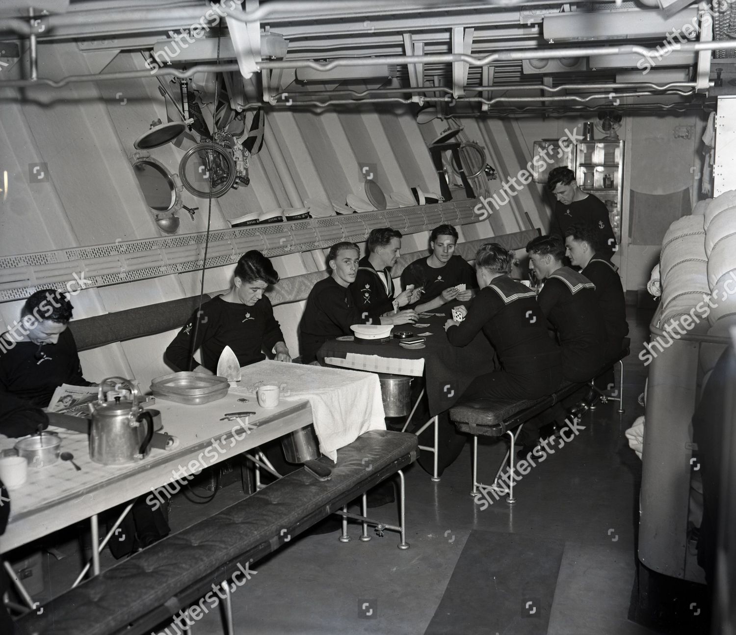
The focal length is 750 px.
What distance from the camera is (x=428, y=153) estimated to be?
10164 millimetres

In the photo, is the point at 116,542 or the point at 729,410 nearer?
the point at 729,410

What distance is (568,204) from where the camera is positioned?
9016mm

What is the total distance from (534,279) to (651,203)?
6.55m

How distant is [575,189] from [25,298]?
6336 mm

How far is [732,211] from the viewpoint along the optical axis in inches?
173

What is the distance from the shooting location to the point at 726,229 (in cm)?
419

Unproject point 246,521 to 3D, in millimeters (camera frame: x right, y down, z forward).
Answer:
(-552, 924, 3410)

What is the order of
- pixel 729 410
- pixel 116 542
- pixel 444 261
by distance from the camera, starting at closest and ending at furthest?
pixel 729 410 → pixel 116 542 → pixel 444 261

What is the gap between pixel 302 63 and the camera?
4129mm

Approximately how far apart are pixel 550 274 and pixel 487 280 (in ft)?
2.67

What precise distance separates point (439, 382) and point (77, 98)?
139 inches

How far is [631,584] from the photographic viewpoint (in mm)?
4035

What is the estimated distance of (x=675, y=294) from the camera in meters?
4.22

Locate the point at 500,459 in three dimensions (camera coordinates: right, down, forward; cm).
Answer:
(105, 112, 595)

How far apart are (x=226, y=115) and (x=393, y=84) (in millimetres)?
2281

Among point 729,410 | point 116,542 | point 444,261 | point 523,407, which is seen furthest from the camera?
point 444,261

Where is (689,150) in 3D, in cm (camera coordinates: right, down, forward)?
(522, -271, 1223)

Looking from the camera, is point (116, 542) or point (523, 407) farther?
point (523, 407)

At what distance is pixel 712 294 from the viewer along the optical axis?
3703mm

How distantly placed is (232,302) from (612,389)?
13.8ft

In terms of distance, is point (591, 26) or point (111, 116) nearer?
point (591, 26)

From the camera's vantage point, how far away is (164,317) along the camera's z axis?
225 inches
